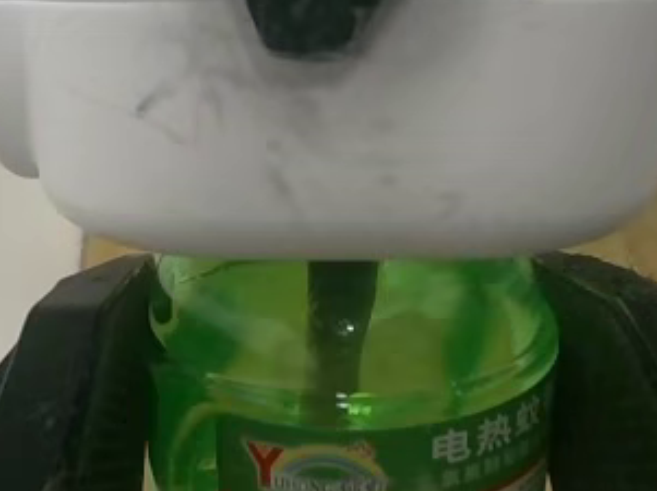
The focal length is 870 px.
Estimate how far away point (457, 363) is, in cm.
7.4
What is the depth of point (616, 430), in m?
0.072
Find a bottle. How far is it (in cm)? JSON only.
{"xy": [350, 433], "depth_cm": 7.2}
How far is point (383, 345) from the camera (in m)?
0.075
